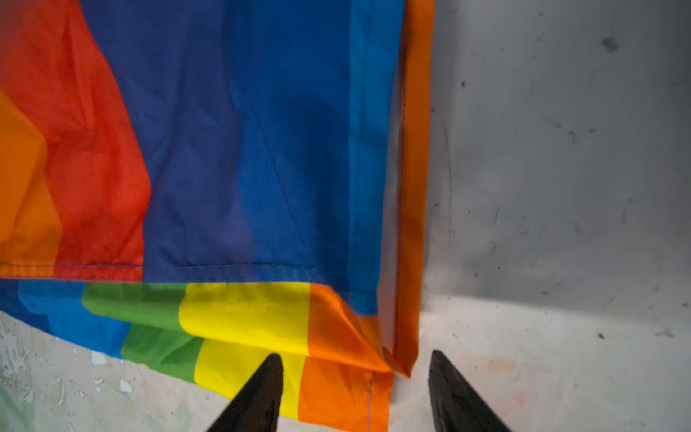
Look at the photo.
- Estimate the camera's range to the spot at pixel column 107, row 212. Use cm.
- 14.5 cm
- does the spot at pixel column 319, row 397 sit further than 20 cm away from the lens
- no
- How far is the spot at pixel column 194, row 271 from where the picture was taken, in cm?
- 12.8 cm
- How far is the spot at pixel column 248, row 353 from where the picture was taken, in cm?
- 14.4 cm
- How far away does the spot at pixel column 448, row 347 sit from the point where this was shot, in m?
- 0.123 m
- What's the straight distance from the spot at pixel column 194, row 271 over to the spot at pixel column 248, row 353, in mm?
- 56 mm
